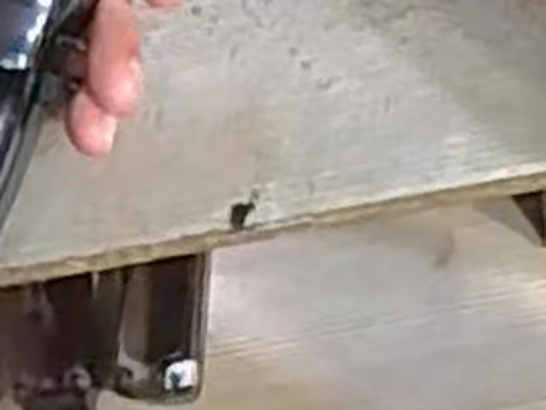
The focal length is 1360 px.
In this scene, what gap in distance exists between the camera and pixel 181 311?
0.606 meters

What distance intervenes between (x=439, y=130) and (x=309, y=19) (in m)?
0.049

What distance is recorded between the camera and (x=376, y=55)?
0.363m

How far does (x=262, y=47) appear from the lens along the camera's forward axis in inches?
14.54

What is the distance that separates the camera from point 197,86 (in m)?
0.368

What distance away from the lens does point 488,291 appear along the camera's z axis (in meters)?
0.610

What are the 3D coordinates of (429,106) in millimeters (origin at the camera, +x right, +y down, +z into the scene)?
(41, -26, 355)

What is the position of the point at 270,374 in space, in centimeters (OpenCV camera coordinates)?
(0.0, 7.6, 62.9)

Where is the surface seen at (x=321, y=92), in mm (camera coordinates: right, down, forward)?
(13, -30, 362)

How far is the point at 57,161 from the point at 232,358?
0.276 meters

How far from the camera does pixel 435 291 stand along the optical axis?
61.9 cm

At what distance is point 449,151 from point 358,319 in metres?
0.277

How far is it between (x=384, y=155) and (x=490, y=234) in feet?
0.936

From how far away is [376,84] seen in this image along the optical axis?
0.360 m

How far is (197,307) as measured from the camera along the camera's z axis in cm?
61.3

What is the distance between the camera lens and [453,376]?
61.0 cm

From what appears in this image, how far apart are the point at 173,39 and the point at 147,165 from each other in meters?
0.036
